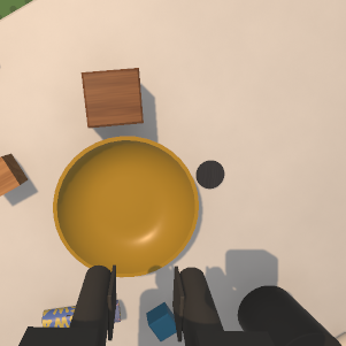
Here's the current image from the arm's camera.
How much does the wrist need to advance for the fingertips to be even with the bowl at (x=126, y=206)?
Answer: 12.5 cm
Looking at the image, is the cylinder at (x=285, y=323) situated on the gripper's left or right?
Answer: Right
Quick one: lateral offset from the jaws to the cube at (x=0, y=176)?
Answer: Left 10.4 cm
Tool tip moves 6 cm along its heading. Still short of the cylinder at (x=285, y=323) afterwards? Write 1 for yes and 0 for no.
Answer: 1
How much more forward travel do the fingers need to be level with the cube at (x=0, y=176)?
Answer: 9.9 cm
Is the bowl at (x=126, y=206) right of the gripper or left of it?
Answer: Left
